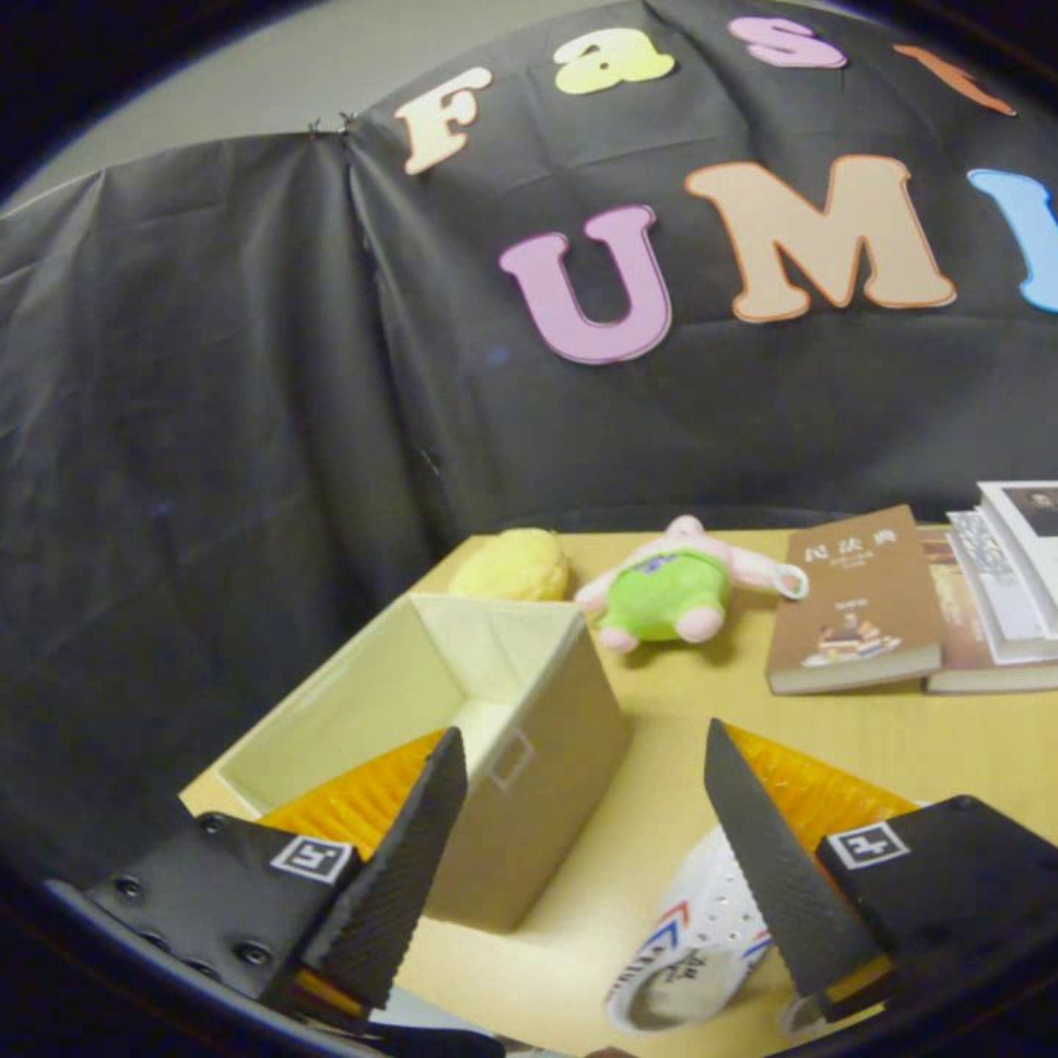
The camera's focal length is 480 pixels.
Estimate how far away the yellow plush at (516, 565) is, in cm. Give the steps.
True size ≈ 15.5 cm
Edge pixels: (457, 565), (569, 565)
Size in the image = 569 - 457 = 112 px
Distance = focal length · true size / size in the image = 480 · 15.5 / 112 = 66.4 cm
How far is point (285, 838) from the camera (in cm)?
6.2
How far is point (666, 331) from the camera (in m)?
0.735
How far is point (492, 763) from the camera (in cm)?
23.9
